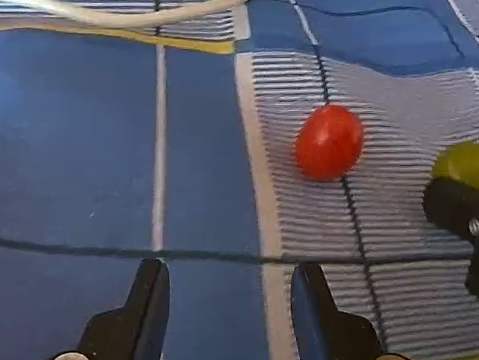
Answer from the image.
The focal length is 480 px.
width across the red round fruit at x=329, y=140 (cm) = 2.5
real distance the blue checked bedsheet at x=46, y=154 to the green fruit at x=472, y=164 (cm) = 16.7
distance from camera to the blue checked bedsheet at x=46, y=154 (cm) = 17.1
